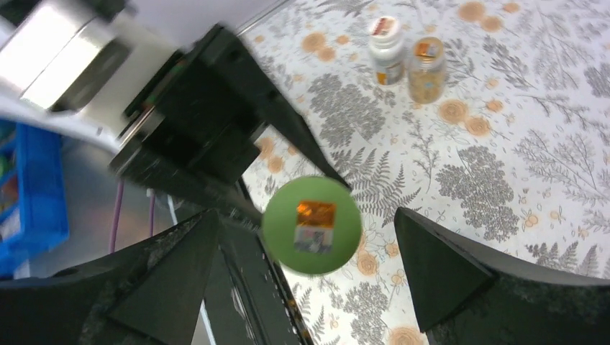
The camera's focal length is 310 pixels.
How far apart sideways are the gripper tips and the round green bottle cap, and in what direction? 3 millimetres right or so.
